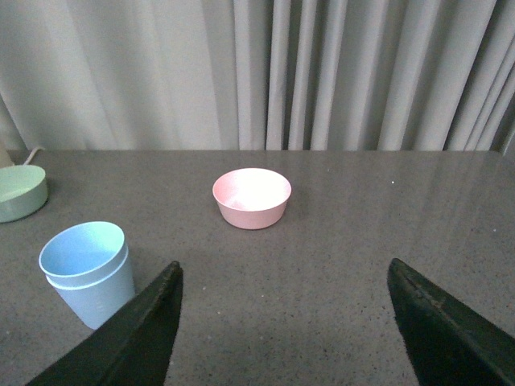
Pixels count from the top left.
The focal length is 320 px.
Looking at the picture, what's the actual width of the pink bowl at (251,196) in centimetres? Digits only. 11.2
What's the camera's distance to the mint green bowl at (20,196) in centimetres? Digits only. 49.3
